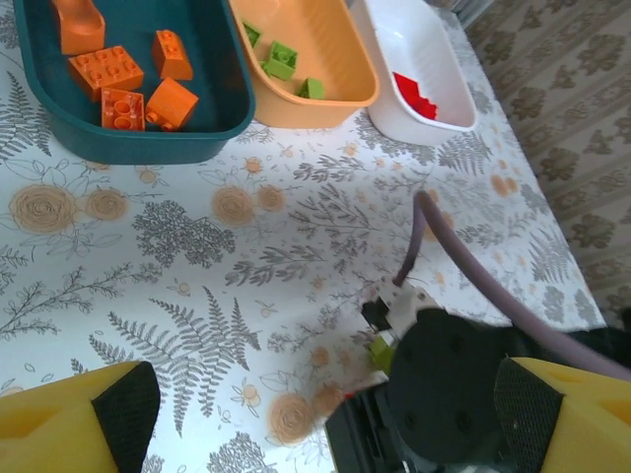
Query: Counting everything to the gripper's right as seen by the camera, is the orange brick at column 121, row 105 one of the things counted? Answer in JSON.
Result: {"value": "no"}
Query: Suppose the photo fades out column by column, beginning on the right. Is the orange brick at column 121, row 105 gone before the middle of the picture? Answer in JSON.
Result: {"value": "no"}
